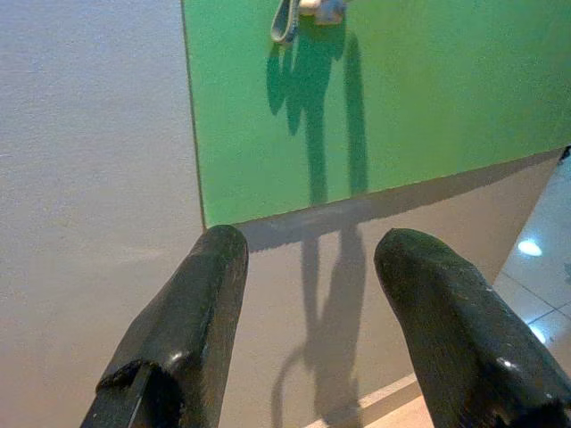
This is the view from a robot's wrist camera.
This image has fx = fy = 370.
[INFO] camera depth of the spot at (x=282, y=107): 30.5 cm
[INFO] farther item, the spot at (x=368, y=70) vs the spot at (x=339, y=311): The spot at (x=339, y=311)
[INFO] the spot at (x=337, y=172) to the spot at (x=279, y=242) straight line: 9.8 cm
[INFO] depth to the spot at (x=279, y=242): 39.7 cm
